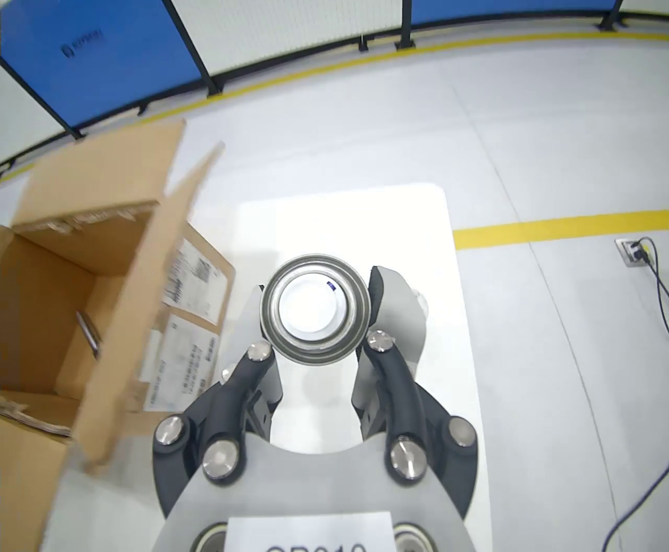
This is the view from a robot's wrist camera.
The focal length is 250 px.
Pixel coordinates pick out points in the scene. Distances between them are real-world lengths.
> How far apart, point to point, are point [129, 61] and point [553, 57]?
3.02 meters
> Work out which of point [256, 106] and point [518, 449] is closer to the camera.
point [518, 449]
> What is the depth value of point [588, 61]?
1.42 meters
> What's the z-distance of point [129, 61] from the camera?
1.77 meters
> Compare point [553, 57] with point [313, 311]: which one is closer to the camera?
point [313, 311]
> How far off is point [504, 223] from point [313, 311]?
1.18 meters
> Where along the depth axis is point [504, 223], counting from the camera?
1.02 meters
